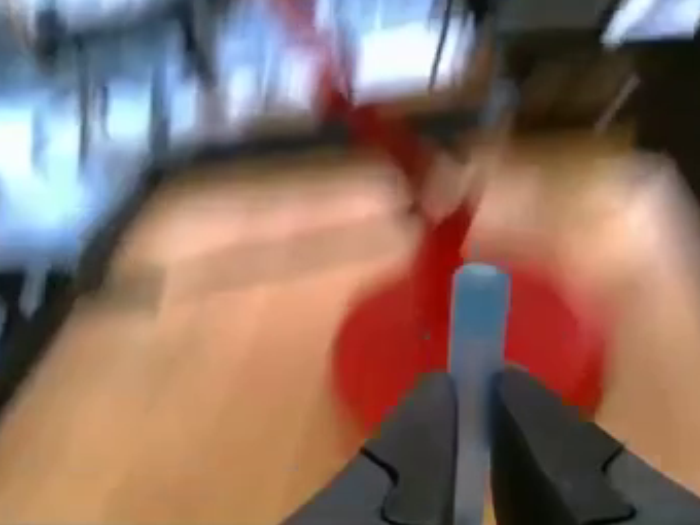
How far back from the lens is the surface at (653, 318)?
Maybe 13.8 inches.
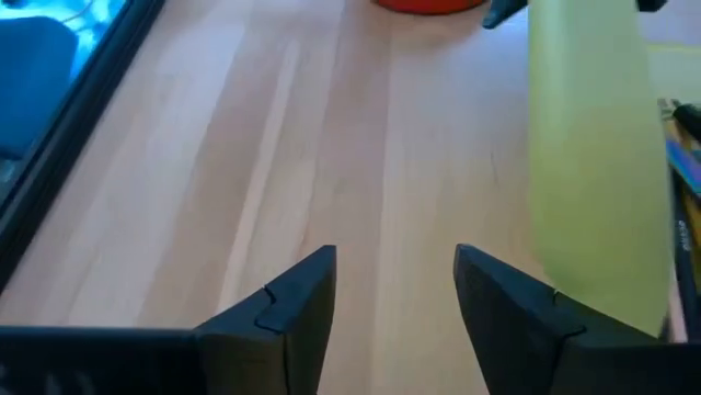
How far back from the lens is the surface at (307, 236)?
Maybe 9.0 inches.
